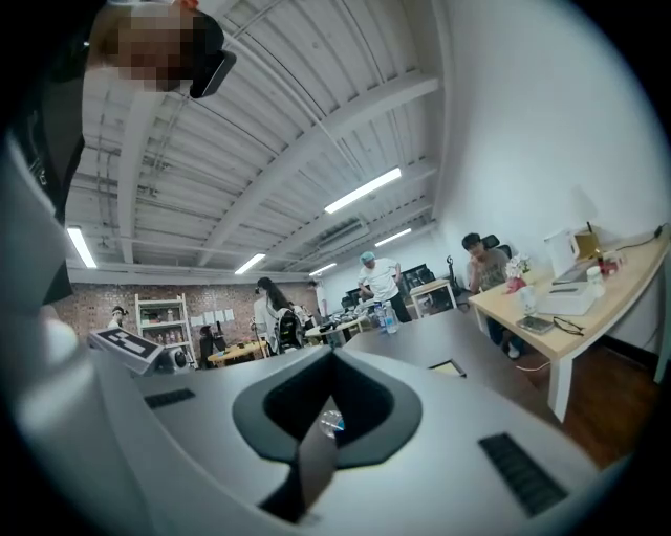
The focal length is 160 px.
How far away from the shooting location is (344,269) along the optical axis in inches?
194.38

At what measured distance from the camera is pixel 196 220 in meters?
2.241

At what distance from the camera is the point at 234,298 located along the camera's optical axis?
13.644 feet

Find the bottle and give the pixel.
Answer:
(331,422)

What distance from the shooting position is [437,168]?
8.046 feet

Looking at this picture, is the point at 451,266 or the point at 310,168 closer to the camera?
the point at 310,168

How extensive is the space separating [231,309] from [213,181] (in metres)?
3.518

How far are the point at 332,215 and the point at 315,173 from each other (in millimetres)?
1187

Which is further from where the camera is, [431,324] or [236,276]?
[236,276]

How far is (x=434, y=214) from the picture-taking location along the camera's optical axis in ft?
13.525

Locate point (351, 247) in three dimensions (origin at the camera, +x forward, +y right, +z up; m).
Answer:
(4.896, 0.512, 0.582)

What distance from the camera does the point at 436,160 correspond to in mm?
2365

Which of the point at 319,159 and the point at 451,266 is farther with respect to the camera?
the point at 451,266

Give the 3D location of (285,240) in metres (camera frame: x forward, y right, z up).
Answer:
(4.052, -1.319, 0.688)

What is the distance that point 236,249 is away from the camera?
366.5 cm

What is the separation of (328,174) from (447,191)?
100.88 inches

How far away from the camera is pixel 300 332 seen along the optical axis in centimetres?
160.4

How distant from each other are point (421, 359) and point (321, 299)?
3.967 metres
